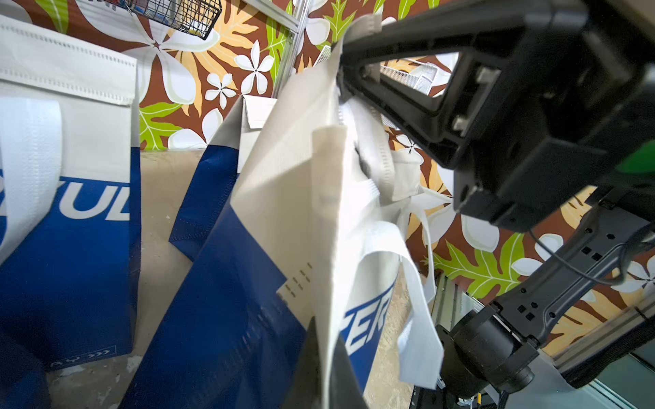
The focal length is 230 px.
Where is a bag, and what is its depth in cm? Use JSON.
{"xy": [69, 109], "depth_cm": 15.2}
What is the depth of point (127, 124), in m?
0.169
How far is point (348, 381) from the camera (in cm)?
6.3
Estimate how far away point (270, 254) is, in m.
0.107
